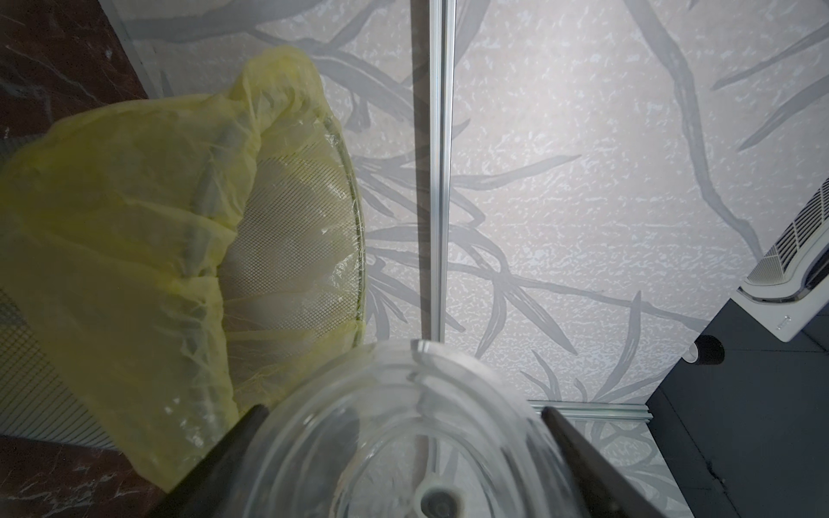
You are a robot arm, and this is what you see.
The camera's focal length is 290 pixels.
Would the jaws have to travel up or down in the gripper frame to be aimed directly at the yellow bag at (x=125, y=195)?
up

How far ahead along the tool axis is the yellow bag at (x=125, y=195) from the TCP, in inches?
1.5 in

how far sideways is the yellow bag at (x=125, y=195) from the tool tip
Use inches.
3.9 in to the left

